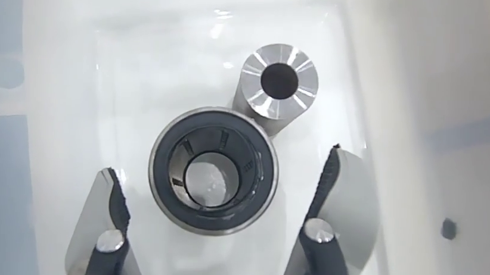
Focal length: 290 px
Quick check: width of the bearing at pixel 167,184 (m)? That'd be about 0.050 metres.
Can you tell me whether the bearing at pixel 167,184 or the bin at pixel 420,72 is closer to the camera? It looks like the bearing is nearer.
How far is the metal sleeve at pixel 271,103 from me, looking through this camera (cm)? That's 13.5 centimetres.
